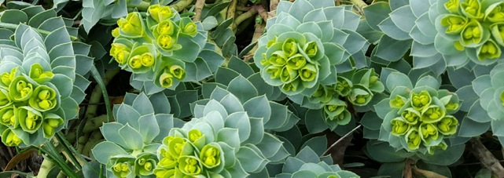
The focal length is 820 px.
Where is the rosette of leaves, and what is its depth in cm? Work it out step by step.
Position in the image: (163, 49)
Endpoints: (114, 38), (222, 63)
Apparent size = sqrt((222 - 114)^2 + (63 - 38)^2) = 111 px
Physical size ≈ 9.0 cm
Depth = focal length * physical size / apparent size = 820 * 9.0 / 111 = 66.5 cm
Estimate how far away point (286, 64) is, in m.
0.64
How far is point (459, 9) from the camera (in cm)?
60.4
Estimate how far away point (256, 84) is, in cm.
68.7
